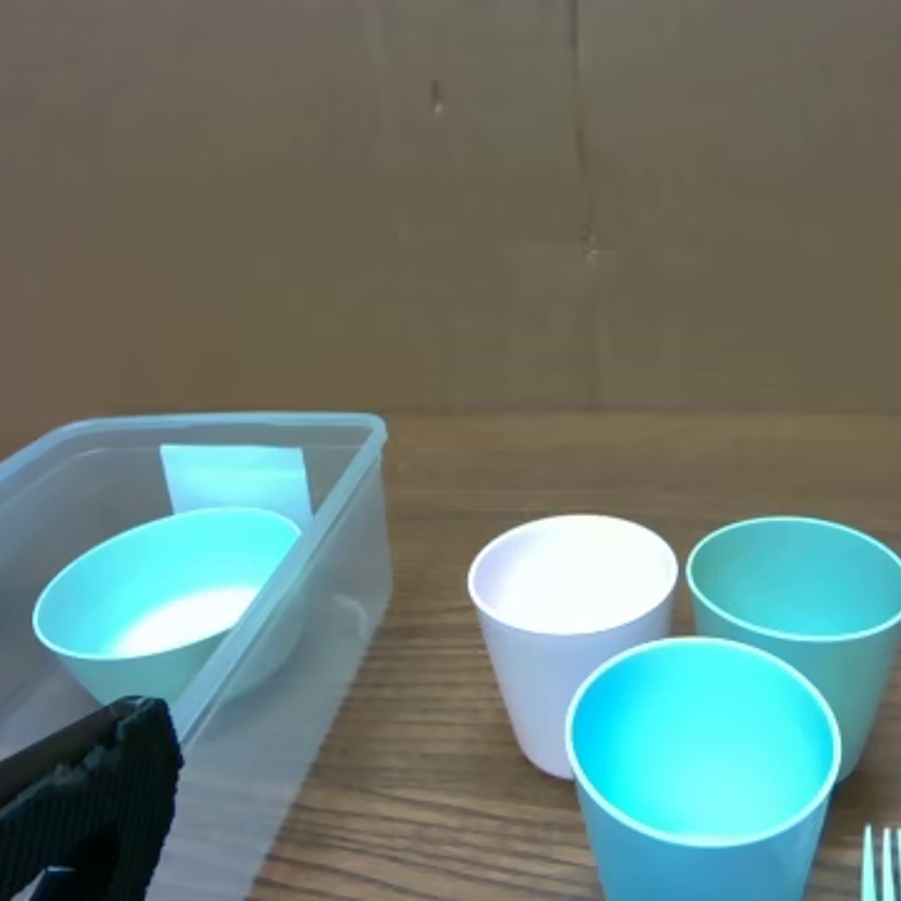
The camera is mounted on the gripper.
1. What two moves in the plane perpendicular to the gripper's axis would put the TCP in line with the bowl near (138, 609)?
left: 0.210 metres; down: 0.173 metres
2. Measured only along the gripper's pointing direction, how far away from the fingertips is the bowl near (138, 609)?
approx. 0.264 metres
